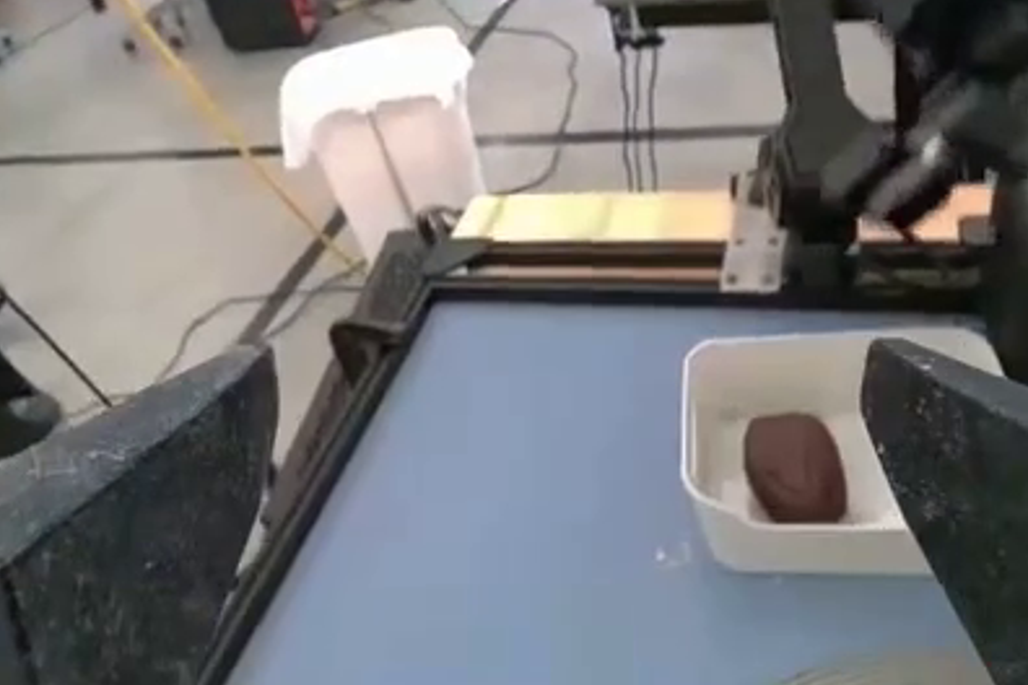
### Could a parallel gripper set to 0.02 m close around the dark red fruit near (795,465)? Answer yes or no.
No.

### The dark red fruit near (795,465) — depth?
About 52.0 cm.

